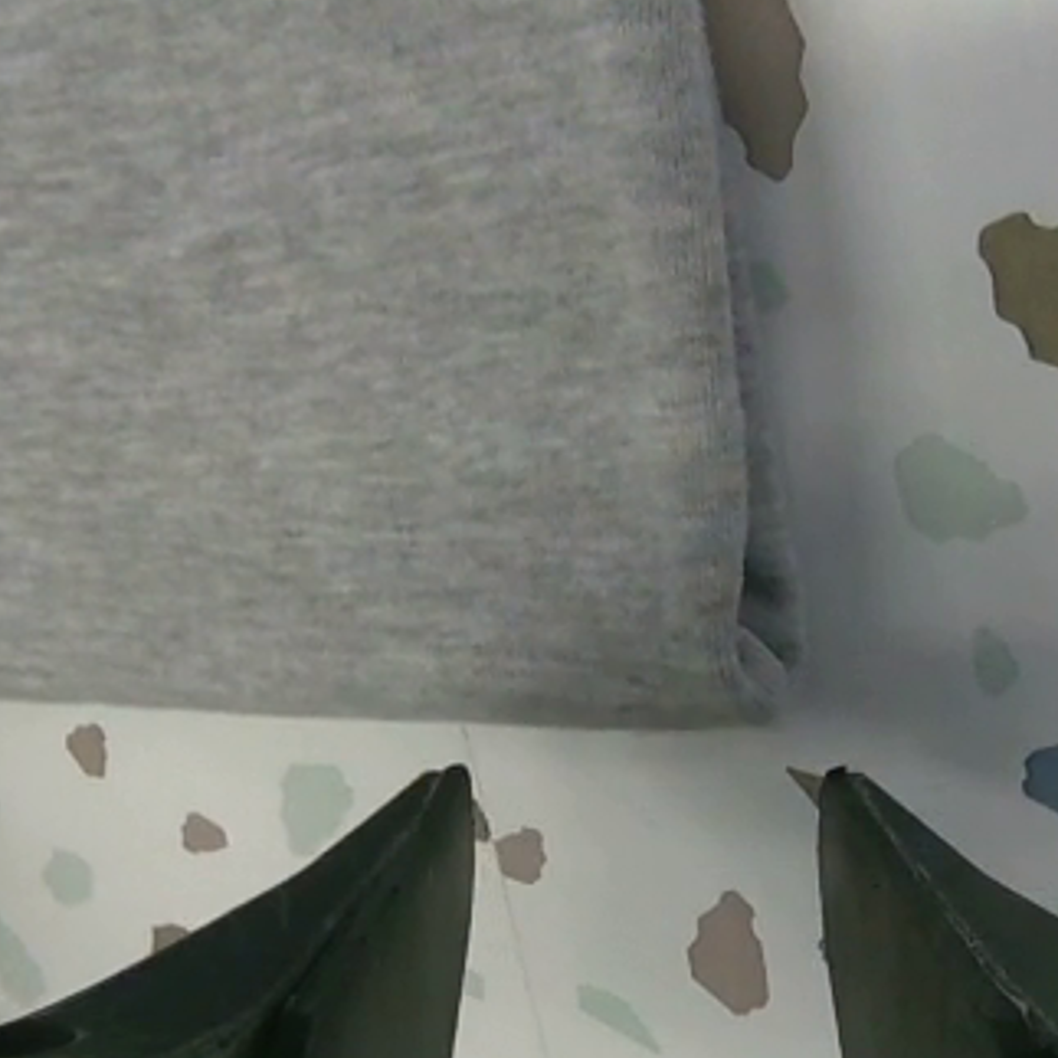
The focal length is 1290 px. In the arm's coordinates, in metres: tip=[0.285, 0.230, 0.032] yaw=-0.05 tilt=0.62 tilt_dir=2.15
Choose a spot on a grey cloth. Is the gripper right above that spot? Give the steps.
Grey cloth: pixel (158, 276)
Going straight down, the gripper lands at: (714, 722)
Offset right in the picture ≈ -0.070 m
Offset up in the picture ≈ 0.055 m
Picture right, in the arm's axes = (cos(yaw), sin(yaw)) = (cos(-0.05), sin(-0.05)) = (0.999, -0.050)
Picture up, in the arm's axes = (-sin(yaw), cos(yaw)) = (0.050, 0.999)
Move = offset right × picture right + offset up × picture up = -0.070 × (0.999, -0.050) + 0.055 × (0.050, 0.999) = (-0.067, 0.058) m
New position = tip + move = (0.285, 0.230) + (-0.067, 0.058) = (0.218, 0.288) m
Length of the move = √((-0.067)² + 0.058²) = 0.089 m
Lined up (within 0.02 m)? 0.089 ≥ 0.02, so no
